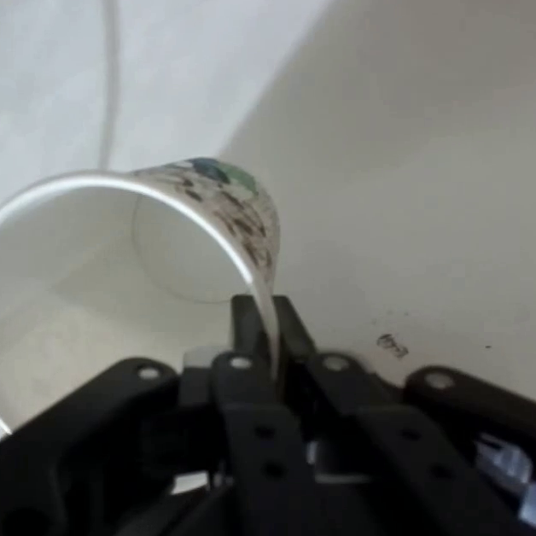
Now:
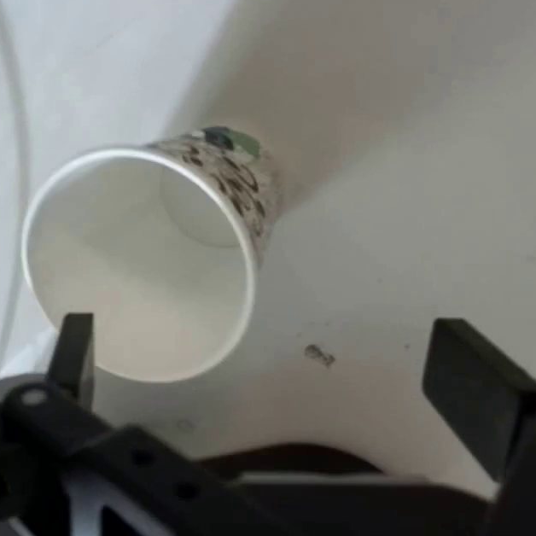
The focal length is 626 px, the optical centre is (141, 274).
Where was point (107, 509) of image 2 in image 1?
on the gripper
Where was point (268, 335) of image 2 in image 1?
[342, 318]
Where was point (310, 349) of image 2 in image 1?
[383, 339]
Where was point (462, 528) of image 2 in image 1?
on the gripper
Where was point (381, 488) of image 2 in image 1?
on the gripper
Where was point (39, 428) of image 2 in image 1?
on the gripper
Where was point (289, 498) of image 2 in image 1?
on the gripper
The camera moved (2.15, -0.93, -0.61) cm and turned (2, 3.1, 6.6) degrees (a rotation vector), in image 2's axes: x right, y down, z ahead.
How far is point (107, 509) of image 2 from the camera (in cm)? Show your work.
In image 1: it moves with the camera, so can't triangulate
Estimated depth ≈ 9.2 cm
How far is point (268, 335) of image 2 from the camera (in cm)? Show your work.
In image 1: (342, 318)
Lens distortion: small
With the camera's turn undone = (342, 318) rotated by (-2, -3.1, -6.6) degrees = (311, 318)
Parallax in x = 311 − 268 = 43 px
Pixels from centre = 311 − 141 = 170 px
Depth = (focal length × move right − pixels from centre × move ahead) / parallax = (626 × 2.15 − 170 × (-0.61)) / 43 = (1345.9 − (-103.7)) / 43 = 1449.6 / 43 = 33.7 cm
